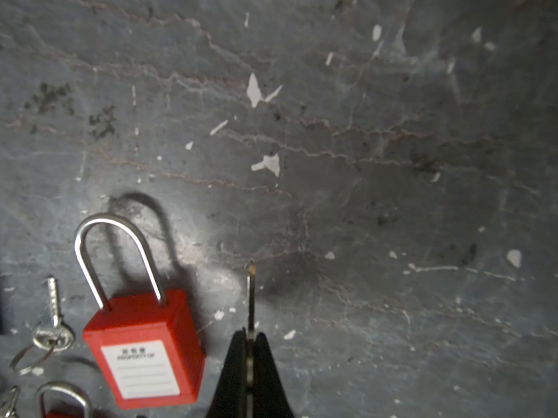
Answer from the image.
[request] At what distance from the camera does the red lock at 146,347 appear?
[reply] 9.1 centimetres
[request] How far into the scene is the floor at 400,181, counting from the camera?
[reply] 9.8 centimetres
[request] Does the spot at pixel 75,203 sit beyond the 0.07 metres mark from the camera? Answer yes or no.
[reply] Yes
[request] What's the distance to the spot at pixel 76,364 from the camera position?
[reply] 11.7 centimetres
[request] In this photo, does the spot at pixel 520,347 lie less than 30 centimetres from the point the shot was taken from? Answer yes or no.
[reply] Yes
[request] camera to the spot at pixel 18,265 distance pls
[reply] 9.5 centimetres
